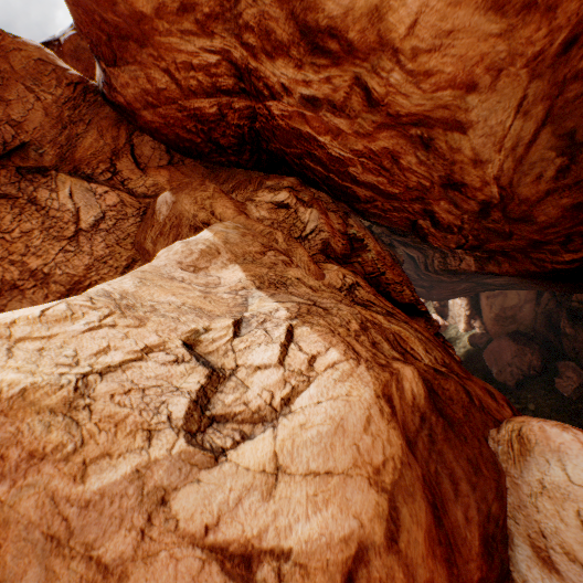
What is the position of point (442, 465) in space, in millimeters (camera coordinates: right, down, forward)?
(2437, 2823, 6094)

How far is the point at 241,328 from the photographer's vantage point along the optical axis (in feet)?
22.4

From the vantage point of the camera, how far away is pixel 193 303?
760cm

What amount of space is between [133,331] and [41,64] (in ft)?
61.7

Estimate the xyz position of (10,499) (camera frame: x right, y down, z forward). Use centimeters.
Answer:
(-337, 249, 417)

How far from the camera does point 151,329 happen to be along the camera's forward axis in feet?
22.2

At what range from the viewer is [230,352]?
6399 mm

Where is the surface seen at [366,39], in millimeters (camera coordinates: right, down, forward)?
(1923, -6568, 8979)

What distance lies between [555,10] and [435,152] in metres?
3.98

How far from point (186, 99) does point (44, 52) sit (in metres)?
10.1

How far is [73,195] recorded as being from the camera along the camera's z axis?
1396cm

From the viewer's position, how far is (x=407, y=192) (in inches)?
534

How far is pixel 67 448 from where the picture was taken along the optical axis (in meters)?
4.58

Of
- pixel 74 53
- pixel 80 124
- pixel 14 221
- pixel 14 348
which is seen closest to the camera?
pixel 14 348

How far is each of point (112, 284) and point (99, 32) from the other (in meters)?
11.4

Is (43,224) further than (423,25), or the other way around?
(43,224)

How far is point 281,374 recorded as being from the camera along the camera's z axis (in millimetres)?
5954

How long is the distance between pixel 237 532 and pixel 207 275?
631 centimetres

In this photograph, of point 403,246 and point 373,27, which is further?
point 403,246

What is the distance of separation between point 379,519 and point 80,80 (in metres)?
22.7

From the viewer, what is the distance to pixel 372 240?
16103 mm

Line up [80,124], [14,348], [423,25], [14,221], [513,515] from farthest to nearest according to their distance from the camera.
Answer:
[80,124] > [14,221] > [423,25] > [513,515] > [14,348]

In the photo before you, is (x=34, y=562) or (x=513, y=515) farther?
(x=513, y=515)
